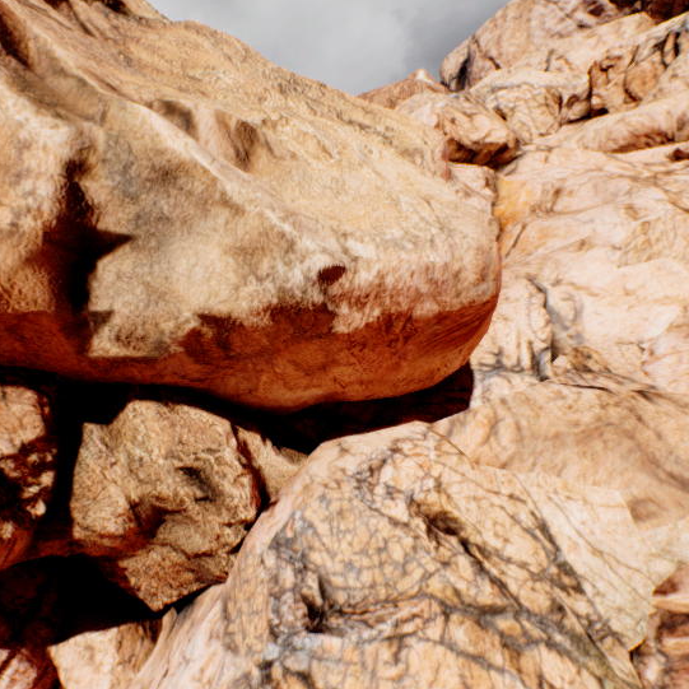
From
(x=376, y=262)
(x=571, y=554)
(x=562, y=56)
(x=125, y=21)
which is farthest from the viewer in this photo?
(x=562, y=56)

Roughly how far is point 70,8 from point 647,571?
60.1 feet

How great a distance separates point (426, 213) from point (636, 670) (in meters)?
7.91

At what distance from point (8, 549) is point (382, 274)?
752 centimetres

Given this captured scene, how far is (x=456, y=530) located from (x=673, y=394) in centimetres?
574

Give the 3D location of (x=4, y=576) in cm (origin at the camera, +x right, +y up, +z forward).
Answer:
(-854, -581, 976)

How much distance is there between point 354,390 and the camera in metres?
8.11

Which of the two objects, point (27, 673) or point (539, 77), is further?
point (539, 77)

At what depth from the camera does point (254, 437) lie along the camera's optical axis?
348 inches

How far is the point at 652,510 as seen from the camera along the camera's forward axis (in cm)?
800

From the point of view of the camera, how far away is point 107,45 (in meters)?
10.2

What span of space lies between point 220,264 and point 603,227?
1141cm

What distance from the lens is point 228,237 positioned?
17.5ft

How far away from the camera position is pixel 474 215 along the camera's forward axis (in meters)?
6.84

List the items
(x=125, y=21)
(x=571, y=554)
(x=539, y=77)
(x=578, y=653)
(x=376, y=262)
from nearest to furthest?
(x=376, y=262) → (x=578, y=653) → (x=571, y=554) → (x=125, y=21) → (x=539, y=77)

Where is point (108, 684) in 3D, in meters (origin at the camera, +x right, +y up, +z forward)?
(-5.68, -8.17, 9.50)

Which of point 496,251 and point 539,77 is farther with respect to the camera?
point 539,77

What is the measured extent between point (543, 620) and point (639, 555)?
251cm

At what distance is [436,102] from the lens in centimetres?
2025

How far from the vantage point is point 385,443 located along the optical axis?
8.13 meters

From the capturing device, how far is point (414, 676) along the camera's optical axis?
5.78 meters

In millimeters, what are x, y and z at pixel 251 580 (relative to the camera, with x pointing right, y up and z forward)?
(-1614, -4051, 6933)

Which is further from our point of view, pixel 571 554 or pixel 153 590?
pixel 153 590
